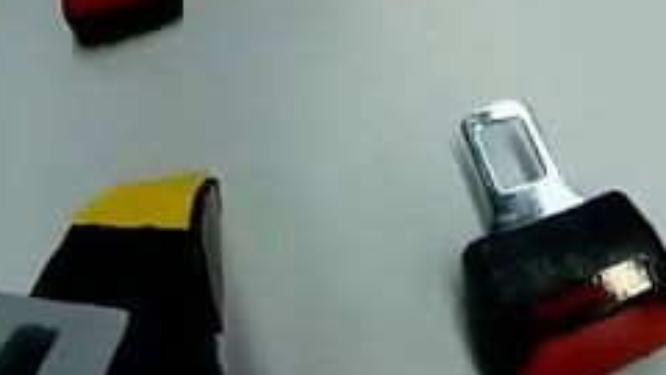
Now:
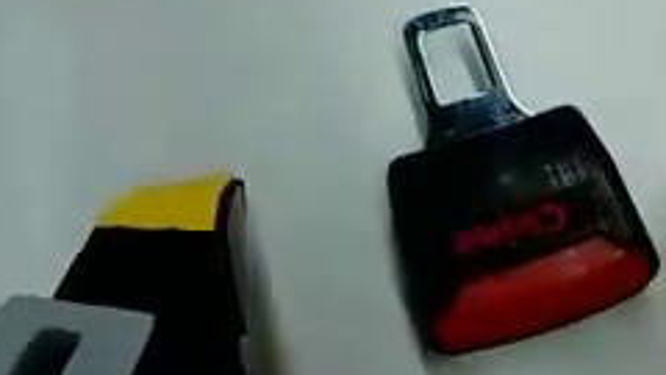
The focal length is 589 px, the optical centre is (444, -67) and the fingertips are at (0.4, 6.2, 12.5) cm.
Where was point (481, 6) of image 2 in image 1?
[528, 101]
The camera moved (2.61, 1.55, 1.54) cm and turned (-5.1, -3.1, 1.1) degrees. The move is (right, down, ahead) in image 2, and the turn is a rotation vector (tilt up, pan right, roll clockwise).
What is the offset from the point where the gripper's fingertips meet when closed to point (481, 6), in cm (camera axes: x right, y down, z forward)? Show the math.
In image 1: (528, 101)
Lens distortion: small
Corrected for the turn = (528, 101) rotated by (5.1, 3.1, -1.1) degrees = (561, 45)
Parallax in x = 561 - 481 = 80 px
Pixels from centre = 561 - 444 = 117 px
Depth = (focal length * move right - pixels from centre * move ahead) / parallax = (589 * 2.61 - 117 * 1.54) / 80 = (1537.29 - 180.18) / 80 = 1357.11 / 80 = 17.0 cm
Right of the camera = (x - centre x) * depth / focal length = (481 - 444) * 17.0 / 589 = 1.1 cm
Down from the camera = (y - centre y) * depth / focal length = (6 - (-67)) * 17.0 / 589 = 2.1 cm
Offset = (right, down, depth) - fingertips = (1.1, 2.1, 17.0) - (0.4, 6.2, 12.5) = (0.7, -4.1, 4.5) cm
Between the fingers? no
